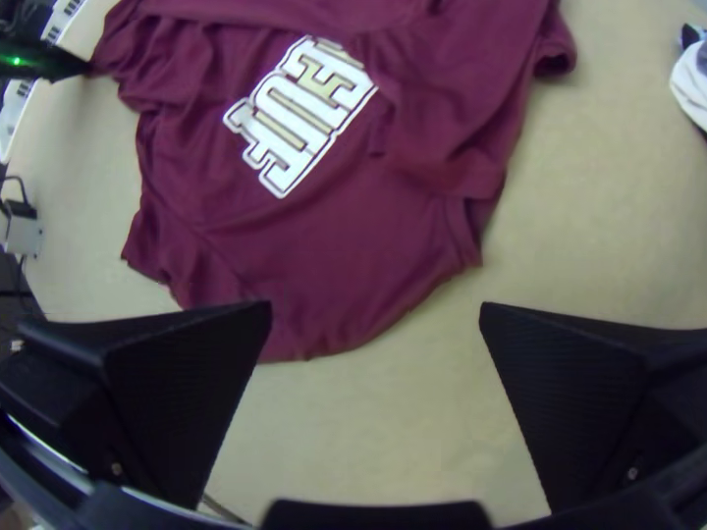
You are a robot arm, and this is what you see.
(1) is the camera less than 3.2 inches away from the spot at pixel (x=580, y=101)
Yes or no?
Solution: No.
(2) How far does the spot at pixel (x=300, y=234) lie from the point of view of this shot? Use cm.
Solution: Roughly 24 centimetres.
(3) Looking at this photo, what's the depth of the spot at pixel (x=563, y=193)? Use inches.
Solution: Roughly 8 inches.
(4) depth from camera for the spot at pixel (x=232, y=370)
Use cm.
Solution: Roughly 8 centimetres.
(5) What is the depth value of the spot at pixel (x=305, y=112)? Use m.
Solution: Roughly 0.24 metres.
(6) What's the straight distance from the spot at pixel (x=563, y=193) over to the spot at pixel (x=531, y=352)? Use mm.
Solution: Roughly 181 millimetres.
